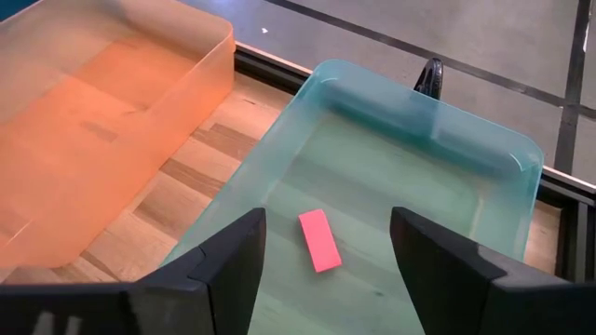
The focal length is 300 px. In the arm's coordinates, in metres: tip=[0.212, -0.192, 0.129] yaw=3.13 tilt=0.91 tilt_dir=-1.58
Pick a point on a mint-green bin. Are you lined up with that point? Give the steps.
Mint-green bin: at (369, 148)
Where the gripper would land if lowered straight down: (316, 290)
Offset right in the picture ≈ 0.054 m
Offset up in the picture ≈ 0.130 m
Picture right, in the arm's axes = (cos(yaw), sin(yaw)) = (cos(3.13), sin(3.13)) = (-1.000, 0.012)
Picture up, in the arm's axes = (-sin(yaw), cos(yaw)) = (-0.012, -1.000)
Move = offset right × picture right + offset up × picture up = 0.054 × (-1.000, 0.012) + 0.130 × (-0.012, -1.000) = (-0.056, -0.129) m
Target = tip + move = (0.212, -0.192) + (-0.056, -0.129) = (0.156, -0.321) m
Length of the move = √((-0.056)² + (-0.129)²) = 0.141 m
Lined up (within 0.02 m)? 0.141 ≥ 0.02, so no
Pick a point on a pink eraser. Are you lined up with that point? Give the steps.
Pink eraser: at (326, 257)
Where the gripper would land if lowered straight down: (316, 290)
Offset right in the picture ≈ 0.008 m
Offset up in the picture ≈ 0.023 m
Picture right, in the arm's axes = (cos(yaw), sin(yaw)) = (cos(3.13), sin(3.13)) = (-1.000, 0.012)
Picture up, in the arm's axes = (-sin(yaw), cos(yaw)) = (-0.012, -1.000)
Move = offset right × picture right + offset up × picture up = 0.008 × (-1.000, 0.012) + 0.023 × (-0.012, -1.000) = (-0.008, -0.023) m
Target = tip + move = (0.212, -0.192) + (-0.008, -0.023) = (0.204, -0.215) m
Length of the move = √((-0.008)² + (-0.023)²) = 0.024 m
Lined up (within 0.02 m)? 0.024 ≥ 0.02, so no
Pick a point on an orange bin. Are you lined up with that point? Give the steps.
Orange bin: at (116, 65)
Where the gripper would land if lowered straight down: (316, 290)
Offset right in the picture ≈ -0.225 m
Offset up in the picture ≈ 0.236 m
Picture right, in the arm's axes = (cos(yaw), sin(yaw)) = (cos(3.13), sin(3.13)) = (-1.000, 0.012)
Picture up, in the arm's axes = (-sin(yaw), cos(yaw)) = (-0.012, -1.000)
Move = offset right × picture right + offset up × picture up = -0.225 × (-1.000, 0.012) + 0.236 × (-0.012, -1.000) = (0.222, -0.239) m
Target = tip + move = (0.212, -0.192) + (0.222, -0.239) = (0.434, -0.431) m
Length of the move = √(0.222² + (-0.239)²) = 0.326 m
Lined up (within 0.02 m)? 0.326 ≥ 0.02, so no
